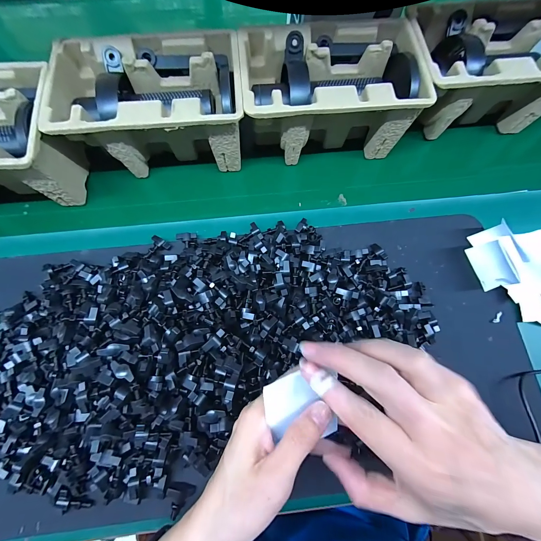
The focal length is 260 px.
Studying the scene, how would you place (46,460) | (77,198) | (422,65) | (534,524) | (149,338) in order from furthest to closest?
(77,198) → (422,65) → (46,460) → (149,338) → (534,524)

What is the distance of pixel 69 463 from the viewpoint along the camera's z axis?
0.258 metres

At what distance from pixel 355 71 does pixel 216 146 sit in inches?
8.48

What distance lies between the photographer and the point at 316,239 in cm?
34.2

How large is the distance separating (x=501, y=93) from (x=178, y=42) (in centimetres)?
44.8

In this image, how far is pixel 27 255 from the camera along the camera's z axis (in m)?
0.338

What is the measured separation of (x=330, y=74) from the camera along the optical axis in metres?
0.353

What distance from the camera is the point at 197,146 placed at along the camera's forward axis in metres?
0.388

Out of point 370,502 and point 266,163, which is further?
point 266,163

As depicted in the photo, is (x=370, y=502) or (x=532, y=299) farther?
(x=532, y=299)

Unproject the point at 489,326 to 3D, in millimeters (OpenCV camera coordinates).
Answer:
(273, 69, 324)

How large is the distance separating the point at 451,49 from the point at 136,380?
569 mm

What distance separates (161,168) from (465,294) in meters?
0.464

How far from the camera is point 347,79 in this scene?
1.175 ft

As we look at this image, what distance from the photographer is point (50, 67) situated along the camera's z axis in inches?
12.04

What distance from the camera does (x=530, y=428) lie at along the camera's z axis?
270 millimetres

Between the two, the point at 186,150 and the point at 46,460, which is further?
the point at 186,150

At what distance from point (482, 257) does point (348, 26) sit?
0.349 metres

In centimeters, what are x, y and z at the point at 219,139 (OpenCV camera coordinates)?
(-6.5, -16.6, 33.1)

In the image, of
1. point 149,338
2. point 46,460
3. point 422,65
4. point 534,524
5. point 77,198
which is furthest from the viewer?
point 77,198

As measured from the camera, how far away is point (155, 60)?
330 millimetres

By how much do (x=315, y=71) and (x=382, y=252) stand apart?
25.5 cm

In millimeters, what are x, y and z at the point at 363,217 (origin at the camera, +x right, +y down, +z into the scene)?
(130, -74, 365)
